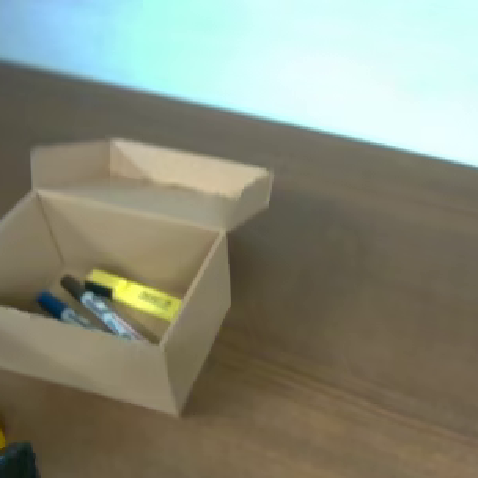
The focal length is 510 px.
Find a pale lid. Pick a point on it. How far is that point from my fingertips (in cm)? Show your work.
Where the fingertips would meet: at (288, 468), depth ≈ 9.5 cm
Pale lid: at (191, 187), depth ≈ 57.8 cm
Ahead = object depth - fingertip depth = 57.8 - 9.5 = 48.3 cm
Right of the fingertips ≈ -11.1 cm
Down from the fingertips ≈ -14.0 cm
Total distance = √(ahead² + right² + down²) = √(48.3² + (-11.1)² + (-14.0)²) = 51.5 cm
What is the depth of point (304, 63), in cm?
69.3
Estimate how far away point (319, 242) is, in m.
0.589
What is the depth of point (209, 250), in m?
0.464
